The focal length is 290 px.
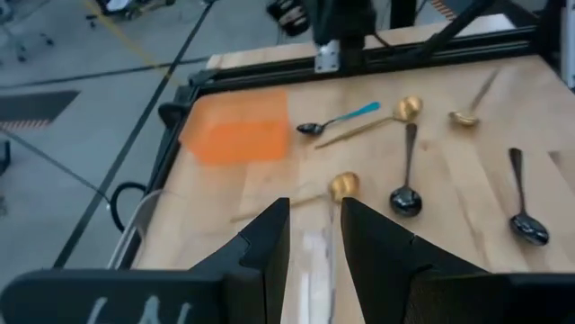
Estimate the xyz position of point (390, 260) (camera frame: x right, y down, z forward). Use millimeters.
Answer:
(23, 22, 66)

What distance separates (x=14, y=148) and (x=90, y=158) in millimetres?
822

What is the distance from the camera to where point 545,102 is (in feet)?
1.591

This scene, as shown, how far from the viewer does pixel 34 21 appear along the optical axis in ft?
13.346

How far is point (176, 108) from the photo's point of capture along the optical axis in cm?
62.7

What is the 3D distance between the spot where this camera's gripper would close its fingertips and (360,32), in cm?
26.9

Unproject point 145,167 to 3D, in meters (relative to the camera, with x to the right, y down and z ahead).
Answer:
(-0.896, 0.019, 1.806)

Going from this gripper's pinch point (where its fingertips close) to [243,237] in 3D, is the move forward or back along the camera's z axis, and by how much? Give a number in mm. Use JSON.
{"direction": "back", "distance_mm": 37}

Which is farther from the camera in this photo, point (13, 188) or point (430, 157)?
point (13, 188)

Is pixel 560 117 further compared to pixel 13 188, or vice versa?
pixel 13 188

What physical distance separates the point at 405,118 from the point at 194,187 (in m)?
0.394

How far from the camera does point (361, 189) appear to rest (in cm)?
44.9

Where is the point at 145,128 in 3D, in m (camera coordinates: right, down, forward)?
(-1.036, -0.262, 2.075)

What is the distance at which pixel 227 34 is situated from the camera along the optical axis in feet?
9.174

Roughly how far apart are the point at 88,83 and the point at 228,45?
1.364m

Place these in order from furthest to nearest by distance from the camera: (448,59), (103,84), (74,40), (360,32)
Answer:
(74,40) → (103,84) → (448,59) → (360,32)

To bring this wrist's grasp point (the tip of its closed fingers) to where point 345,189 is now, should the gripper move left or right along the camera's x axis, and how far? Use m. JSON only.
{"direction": "right", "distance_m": 0.072}

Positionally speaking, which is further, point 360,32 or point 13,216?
point 13,216

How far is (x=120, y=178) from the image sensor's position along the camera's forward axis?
70.28 inches

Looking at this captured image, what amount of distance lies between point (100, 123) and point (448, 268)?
2.653 meters

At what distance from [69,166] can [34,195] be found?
257 millimetres

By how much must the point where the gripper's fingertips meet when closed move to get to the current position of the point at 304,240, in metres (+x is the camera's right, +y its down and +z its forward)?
(0.010, 0.089, 0.304)

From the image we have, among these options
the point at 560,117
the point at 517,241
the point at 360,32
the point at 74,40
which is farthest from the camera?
the point at 74,40

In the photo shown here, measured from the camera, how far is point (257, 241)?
0.070 meters

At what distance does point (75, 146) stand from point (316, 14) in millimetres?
2387

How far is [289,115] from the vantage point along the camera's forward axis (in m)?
0.590

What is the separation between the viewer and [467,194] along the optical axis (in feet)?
1.341
